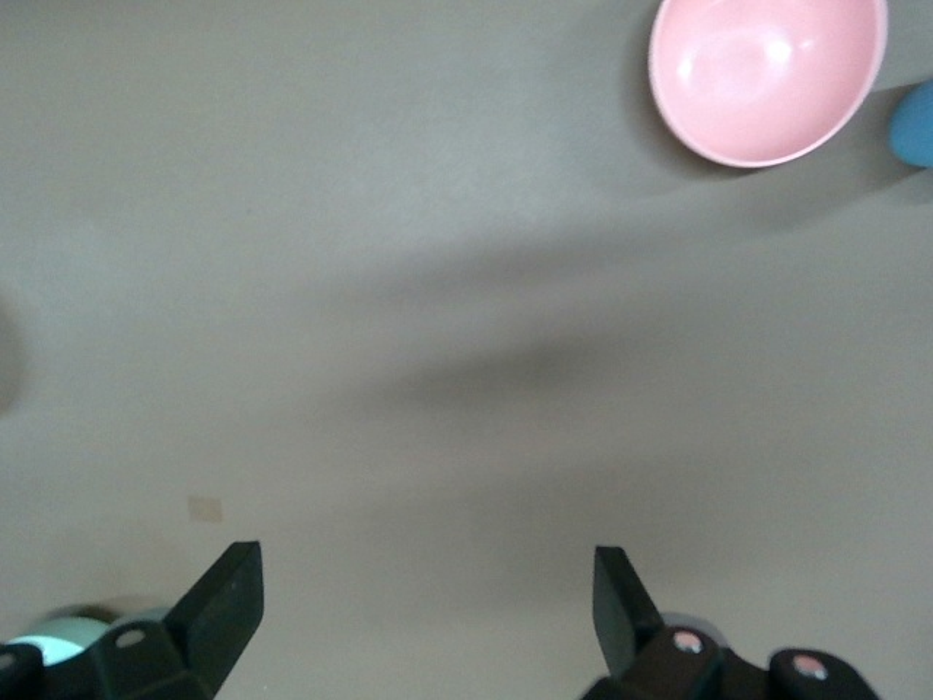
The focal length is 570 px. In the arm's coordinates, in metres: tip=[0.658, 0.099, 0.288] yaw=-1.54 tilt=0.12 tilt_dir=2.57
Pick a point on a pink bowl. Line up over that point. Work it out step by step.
Pink bowl: pixel (755, 79)
Going straight down, the gripper lands at: (476, 350)
Offset right in the image ≈ 0.193 m
Offset up in the image ≈ 0.190 m
Image right, in the arm's axes = (cos(yaw), sin(yaw)) = (cos(-1.54), sin(-1.54)) = (0.031, -1.000)
Image up, in the arm's axes = (-sin(yaw), cos(yaw)) = (1.000, 0.031)
Move = offset right × image right + offset up × image up = 0.193 × (0.031, -1.000) + 0.190 × (1.000, 0.031) = (0.196, -0.187) m
Target = tip + move = (0.658, 0.099) + (0.196, -0.187) = (0.854, -0.088) m
Distance to move = √(0.196² + (-0.187)²) = 0.271 m
Lined up already (within 0.02 m)? 0.271 ≥ 0.02, so no
